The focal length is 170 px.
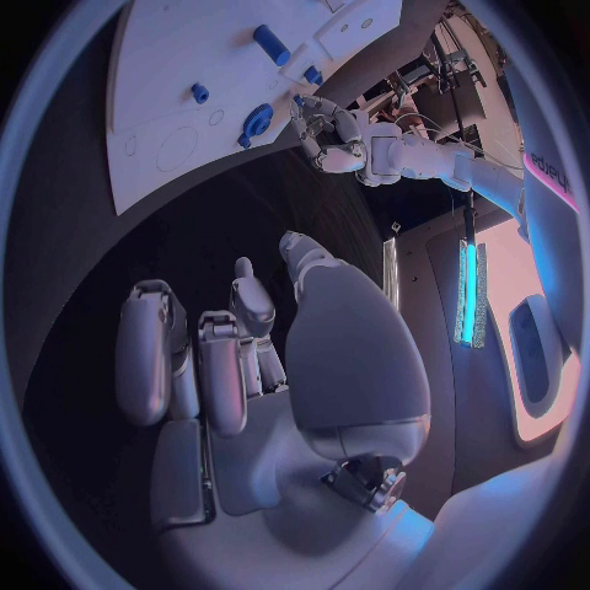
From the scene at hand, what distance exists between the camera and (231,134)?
8.79 inches

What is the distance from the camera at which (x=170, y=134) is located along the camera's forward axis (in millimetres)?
126

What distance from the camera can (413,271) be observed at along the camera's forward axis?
2.154m

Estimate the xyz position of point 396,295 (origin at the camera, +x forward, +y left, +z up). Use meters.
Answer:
(2.193, -1.602, -0.011)

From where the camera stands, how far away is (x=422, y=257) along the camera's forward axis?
2131mm

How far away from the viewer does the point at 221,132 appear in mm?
199

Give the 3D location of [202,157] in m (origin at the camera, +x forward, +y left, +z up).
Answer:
(0.217, 0.144, 0.181)

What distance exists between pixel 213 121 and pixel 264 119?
0.333 ft

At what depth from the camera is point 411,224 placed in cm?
256.5

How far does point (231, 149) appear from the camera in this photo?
0.874ft

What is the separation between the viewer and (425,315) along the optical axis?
1.673 meters

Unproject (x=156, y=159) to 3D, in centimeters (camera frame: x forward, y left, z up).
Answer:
(13.8, 16.2, 13.2)

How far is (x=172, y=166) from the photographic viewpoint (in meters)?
0.175
